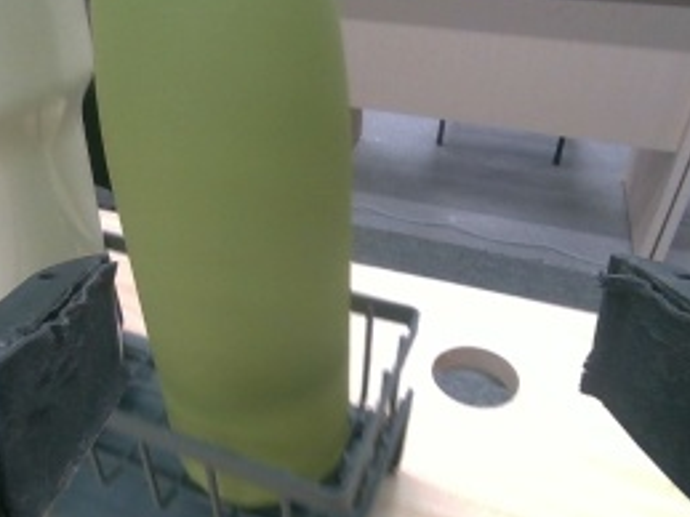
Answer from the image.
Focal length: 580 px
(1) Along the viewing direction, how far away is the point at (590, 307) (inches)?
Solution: 56.3 in
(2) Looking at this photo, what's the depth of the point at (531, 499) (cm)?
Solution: 28.4 cm
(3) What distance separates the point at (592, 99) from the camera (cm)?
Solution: 140.0 cm
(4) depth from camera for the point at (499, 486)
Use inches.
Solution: 11.4 in
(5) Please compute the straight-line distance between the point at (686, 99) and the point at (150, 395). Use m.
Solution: 1.441 m
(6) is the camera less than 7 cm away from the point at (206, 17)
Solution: no
